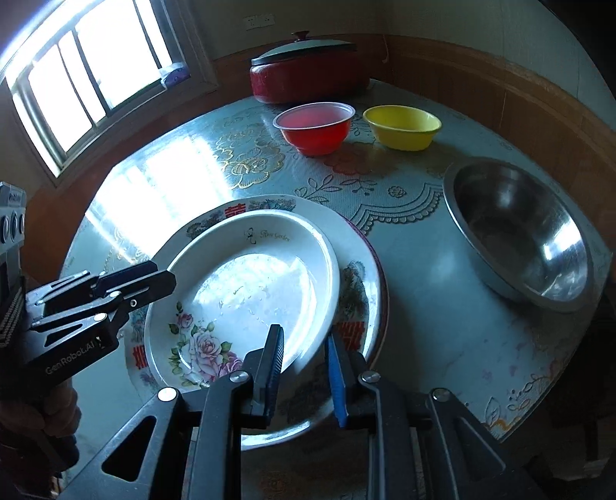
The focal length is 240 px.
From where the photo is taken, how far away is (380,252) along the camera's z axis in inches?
8.12

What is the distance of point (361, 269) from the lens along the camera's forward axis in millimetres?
137

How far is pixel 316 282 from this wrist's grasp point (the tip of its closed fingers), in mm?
31

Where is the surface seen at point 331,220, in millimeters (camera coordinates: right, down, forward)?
(19, -34, 165)

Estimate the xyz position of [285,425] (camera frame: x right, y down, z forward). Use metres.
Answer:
(-0.009, 0.079, 0.099)

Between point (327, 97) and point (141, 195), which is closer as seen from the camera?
point (141, 195)

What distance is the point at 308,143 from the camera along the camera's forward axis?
11.22 inches

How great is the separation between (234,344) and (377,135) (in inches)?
12.73

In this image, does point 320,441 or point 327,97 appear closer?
point 320,441

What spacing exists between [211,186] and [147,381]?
0.919ft

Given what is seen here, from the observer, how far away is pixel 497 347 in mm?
136

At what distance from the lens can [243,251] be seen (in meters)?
0.178

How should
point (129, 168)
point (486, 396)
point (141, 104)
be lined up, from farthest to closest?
point (141, 104) → point (129, 168) → point (486, 396)

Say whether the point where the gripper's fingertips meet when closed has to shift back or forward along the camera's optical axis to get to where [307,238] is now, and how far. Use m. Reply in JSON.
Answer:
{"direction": "forward", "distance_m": 0.021}

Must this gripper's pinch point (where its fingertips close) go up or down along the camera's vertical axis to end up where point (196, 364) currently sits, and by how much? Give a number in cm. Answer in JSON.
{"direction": "down", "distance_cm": 2.9}

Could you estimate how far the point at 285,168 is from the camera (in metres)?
0.306

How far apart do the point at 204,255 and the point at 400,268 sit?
16.4 cm

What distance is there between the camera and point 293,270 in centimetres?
15.6

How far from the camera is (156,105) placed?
2.880 ft

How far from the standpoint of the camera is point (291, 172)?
0.297 meters

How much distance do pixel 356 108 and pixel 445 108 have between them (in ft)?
0.719

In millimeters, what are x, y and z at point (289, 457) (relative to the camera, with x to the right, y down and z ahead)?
(-10, 130, 125)

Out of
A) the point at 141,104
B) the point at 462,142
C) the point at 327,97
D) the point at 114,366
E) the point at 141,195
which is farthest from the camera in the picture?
the point at 141,104

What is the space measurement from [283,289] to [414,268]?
0.384 feet

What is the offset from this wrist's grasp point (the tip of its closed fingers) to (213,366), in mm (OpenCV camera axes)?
(-61, 29, 11)

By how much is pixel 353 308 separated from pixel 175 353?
0.125 meters

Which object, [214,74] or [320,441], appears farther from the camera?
[214,74]
